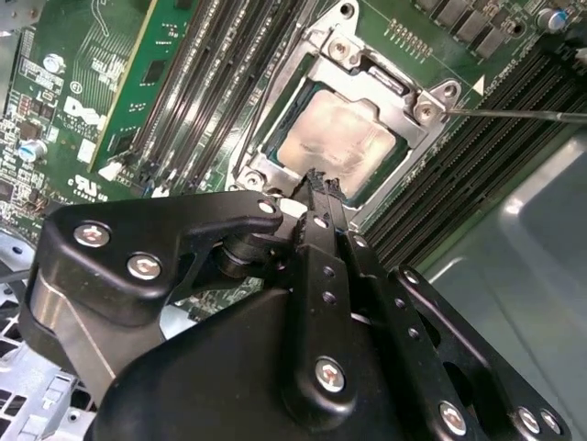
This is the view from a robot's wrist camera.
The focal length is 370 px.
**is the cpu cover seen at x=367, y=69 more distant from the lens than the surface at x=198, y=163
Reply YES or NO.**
NO

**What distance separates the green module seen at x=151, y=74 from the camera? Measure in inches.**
Depth: 5.4 in.

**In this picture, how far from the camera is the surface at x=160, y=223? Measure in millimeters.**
About 83 mm from the camera.

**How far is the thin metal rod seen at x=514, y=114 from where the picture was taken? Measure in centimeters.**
15.9 cm from the camera.

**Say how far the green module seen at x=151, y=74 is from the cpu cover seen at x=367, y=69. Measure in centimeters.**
It comes to 8.6 cm.

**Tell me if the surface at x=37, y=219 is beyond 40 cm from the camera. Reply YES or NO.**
NO

